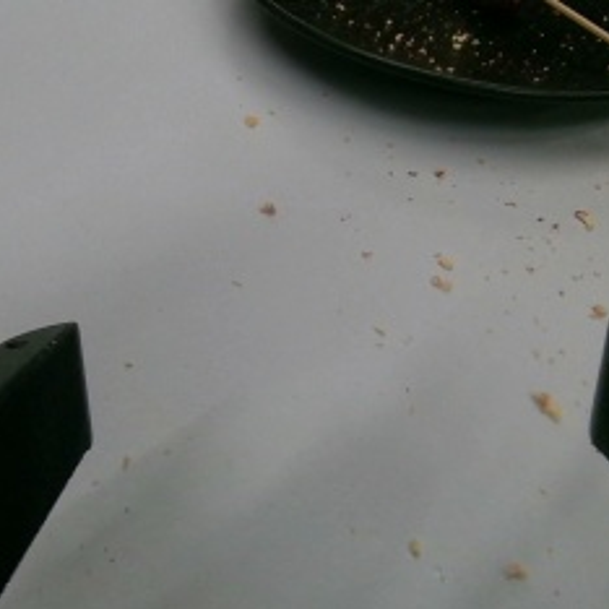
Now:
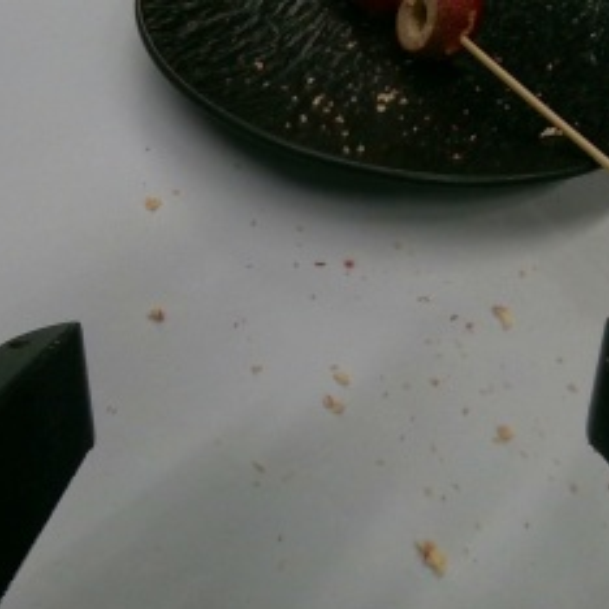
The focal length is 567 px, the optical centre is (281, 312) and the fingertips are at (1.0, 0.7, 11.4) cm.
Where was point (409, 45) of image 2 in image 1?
out of view
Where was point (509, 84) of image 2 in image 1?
[579, 22]
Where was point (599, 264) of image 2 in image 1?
out of view
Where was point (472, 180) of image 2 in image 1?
[553, 94]
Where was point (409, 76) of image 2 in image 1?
[478, 24]
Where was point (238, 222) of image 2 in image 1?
[332, 138]
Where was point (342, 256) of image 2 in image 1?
[431, 167]
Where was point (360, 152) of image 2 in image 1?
[449, 71]
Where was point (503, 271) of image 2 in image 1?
[580, 184]
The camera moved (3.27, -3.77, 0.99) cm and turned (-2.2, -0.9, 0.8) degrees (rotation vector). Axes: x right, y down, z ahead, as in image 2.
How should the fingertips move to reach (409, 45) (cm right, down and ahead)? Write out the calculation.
Same point in image 1: out of view, so can't triangulate
Depth ≈ 20.9 cm
Right of the camera = (x - centre x) · depth / focal length = (409 - 281) · 20.9 / 567 = 4.7 cm
Down from the camera = (y - centre y) · depth / focal length = (45 - 312) · 20.9 / 567 = -9.8 cm
From the fingertips = (right, down, depth) - fingertips = (4.7, -9.8, 20.9) - (1.0, 0.7, 11.4) = (3.7, -10.5, 9.5) cm
Between the fingers? no
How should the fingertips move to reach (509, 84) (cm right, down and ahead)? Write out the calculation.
Same point in image 1: (579, 22)
Lens distortion: small
Corrected for the turn = (579, 22) rotated by (2.2, 0.9, -0.8) degrees = (593, -13)
Parallax in y = -13 - 84 = -97 px
Pixels from centre = -13 - 312 = -325 px
Depth = (focal length · move down - pixels from centre · move ahead) / parallax = (567 · (-3.77) - (-325) · 0.99) / (-97) = (-2137.59 - (-321.75)) / (-97) = -1815.84 / (-97) = 18.7 cm
Right of the camera = (x - centre x) · depth / focal length = (509 - 281) · 18.7 / 567 = 7.5 cm
Down from the camera = (y - centre y) · depth / focal length = (84 - 312) · 18.7 / 567 = -7.5 cm
From the fingertips = (right, down, depth) - fingertips = (7.5, -7.5, 18.7) - (1.0, 0.7, 11.4) = (6.5, -8.2, 7.3) cm
Between the fingers? no
